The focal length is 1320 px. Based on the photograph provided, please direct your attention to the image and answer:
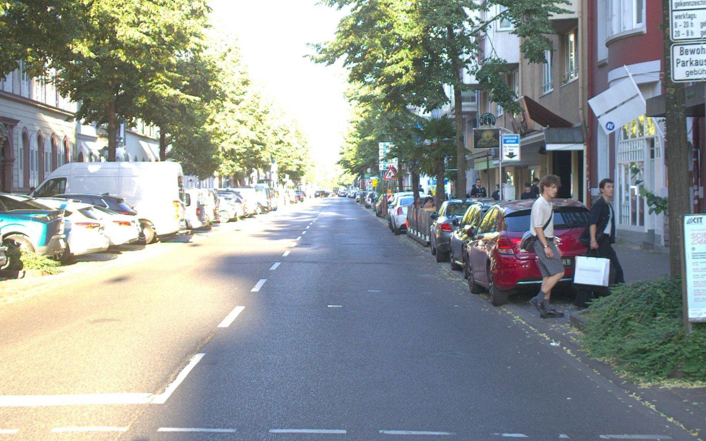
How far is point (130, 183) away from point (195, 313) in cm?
2474

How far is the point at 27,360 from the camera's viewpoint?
1238cm

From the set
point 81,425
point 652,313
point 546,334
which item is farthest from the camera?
point 546,334

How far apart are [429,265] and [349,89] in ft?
143

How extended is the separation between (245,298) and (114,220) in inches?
484

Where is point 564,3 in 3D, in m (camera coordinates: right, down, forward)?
(5.82, -5.95, 36.38)

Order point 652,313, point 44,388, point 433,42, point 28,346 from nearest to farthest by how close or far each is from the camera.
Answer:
point 44,388 < point 652,313 < point 28,346 < point 433,42

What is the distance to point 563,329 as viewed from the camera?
1525cm

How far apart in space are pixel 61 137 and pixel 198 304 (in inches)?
1540

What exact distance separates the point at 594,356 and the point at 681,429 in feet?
12.3

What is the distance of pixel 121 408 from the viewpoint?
9372 mm

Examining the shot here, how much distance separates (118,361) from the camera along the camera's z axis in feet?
40.2

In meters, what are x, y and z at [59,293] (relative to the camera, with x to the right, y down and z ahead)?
(-4.87, 1.20, 21.82)

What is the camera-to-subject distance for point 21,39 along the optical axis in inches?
1086

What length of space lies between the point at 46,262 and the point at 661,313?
16.1m

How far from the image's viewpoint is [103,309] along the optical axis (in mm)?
18222

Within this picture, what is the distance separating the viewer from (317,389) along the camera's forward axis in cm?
1054

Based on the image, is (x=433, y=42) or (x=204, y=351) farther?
(x=433, y=42)

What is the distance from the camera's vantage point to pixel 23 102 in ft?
165

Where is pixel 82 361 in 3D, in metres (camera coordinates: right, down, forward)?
(-2.53, 1.31, 12.32)

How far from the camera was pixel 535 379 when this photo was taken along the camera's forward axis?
11.4m

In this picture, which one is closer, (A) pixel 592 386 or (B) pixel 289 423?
(B) pixel 289 423
